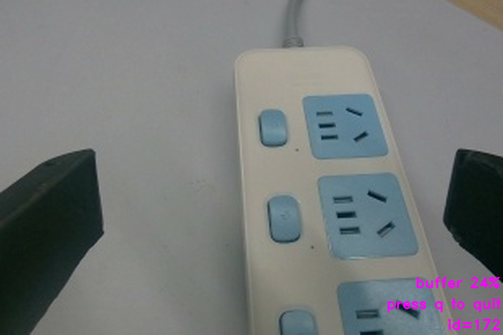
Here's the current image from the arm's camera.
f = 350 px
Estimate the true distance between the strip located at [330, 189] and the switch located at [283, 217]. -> 2.3 cm
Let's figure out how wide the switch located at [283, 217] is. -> 1.1 cm
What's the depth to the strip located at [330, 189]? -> 14.4 cm
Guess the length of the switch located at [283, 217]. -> 1.8 cm
